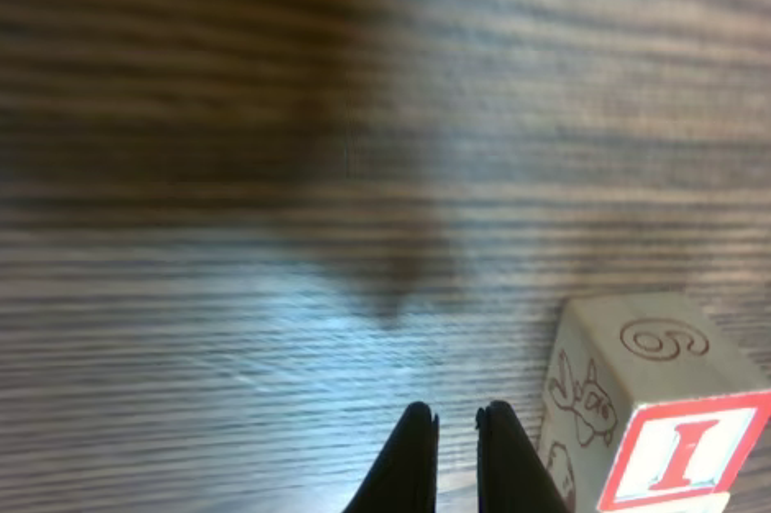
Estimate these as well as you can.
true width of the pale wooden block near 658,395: 4.7 centimeters
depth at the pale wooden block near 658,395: 9.0 centimeters
